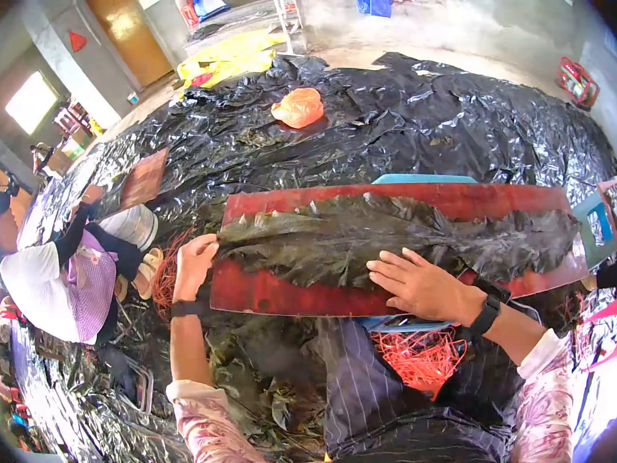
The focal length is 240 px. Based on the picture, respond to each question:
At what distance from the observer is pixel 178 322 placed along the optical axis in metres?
0.32

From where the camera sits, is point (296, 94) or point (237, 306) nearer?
point (237, 306)

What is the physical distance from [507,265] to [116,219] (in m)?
1.35

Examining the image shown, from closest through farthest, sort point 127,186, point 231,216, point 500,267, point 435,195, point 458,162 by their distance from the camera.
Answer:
point 500,267 < point 435,195 < point 231,216 < point 127,186 < point 458,162

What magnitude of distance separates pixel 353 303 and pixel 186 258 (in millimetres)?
305

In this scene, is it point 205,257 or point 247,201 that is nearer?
point 205,257

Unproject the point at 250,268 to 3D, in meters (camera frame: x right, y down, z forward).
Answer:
(-0.106, 0.069, 0.426)

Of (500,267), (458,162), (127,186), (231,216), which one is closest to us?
(500,267)

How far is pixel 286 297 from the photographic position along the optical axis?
0.40m

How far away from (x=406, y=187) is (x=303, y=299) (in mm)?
294

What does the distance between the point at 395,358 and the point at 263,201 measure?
2.072ft

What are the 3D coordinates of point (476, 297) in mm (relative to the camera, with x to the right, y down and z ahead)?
(226, 89, 251)

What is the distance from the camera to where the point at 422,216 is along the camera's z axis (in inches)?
15.97

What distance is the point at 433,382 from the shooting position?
1.986 feet

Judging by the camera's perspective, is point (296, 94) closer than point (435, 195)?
No

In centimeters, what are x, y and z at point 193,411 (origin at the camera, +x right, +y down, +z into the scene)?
(-16.1, 25.4, 23.2)

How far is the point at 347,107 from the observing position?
3.855 feet

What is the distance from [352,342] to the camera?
42.8cm

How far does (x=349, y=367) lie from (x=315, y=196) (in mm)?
347

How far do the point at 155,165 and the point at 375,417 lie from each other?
1060 millimetres

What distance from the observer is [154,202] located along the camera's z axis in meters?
1.16

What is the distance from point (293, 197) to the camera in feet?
1.54

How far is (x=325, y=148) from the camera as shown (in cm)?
109.9
